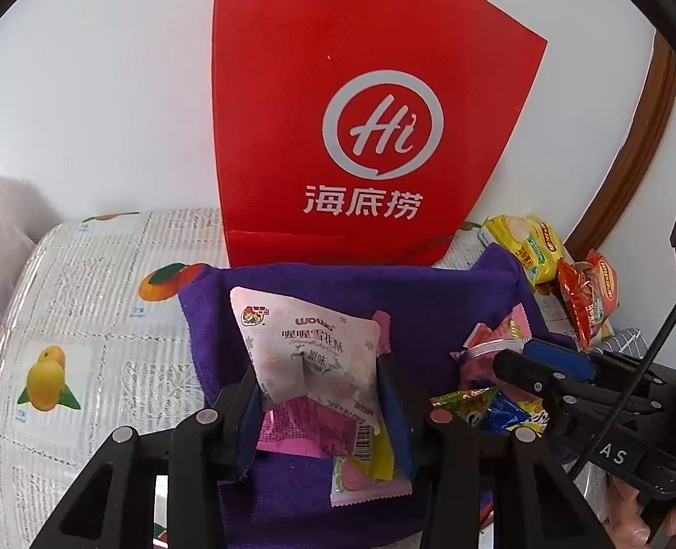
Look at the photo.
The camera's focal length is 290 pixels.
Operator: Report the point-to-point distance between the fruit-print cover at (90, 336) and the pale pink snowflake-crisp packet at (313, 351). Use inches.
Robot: around 9.1 inches
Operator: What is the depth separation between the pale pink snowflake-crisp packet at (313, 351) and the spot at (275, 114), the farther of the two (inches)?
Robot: around 2.1 inches
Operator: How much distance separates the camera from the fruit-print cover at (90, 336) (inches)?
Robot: around 7.4 inches
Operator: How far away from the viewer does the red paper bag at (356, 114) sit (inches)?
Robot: around 6.5 inches
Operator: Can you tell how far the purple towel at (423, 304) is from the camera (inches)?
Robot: around 10.8 inches
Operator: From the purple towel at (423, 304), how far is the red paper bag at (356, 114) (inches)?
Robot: around 7.2 inches
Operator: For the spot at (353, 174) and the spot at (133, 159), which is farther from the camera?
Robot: the spot at (133, 159)
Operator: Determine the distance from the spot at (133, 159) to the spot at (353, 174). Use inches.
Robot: around 10.0 inches
